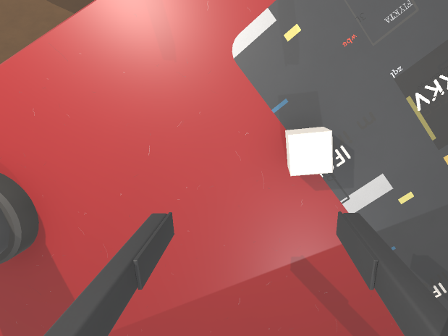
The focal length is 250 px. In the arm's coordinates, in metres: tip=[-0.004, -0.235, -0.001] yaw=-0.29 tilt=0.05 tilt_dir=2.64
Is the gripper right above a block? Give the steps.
Block: at (309, 150)
Going straight down, the gripper lands at: (260, 170)
Error right in the image ≈ 0.035 m
Error up in the image ≈ 0.022 m
Image right, in the arm's axes = (cos(yaw), sin(yaw)) = (cos(-0.29), sin(-0.29)) = (0.958, -0.286)
Image up, in the arm's axes = (-sin(yaw), cos(yaw)) = (0.286, 0.958)
Move = error right × image right + error up × image up = 0.035 × (0.958, -0.286) + 0.022 × (0.286, 0.958) = (0.040, 0.011) m
New position = tip + move = (-0.004, -0.235) + (0.040, 0.011) = (0.036, -0.224) m
Length of the move = √(0.040² + 0.011²) = 0.041 m
Lined up (within 0.02 m)? 0.041 ≥ 0.02, so no
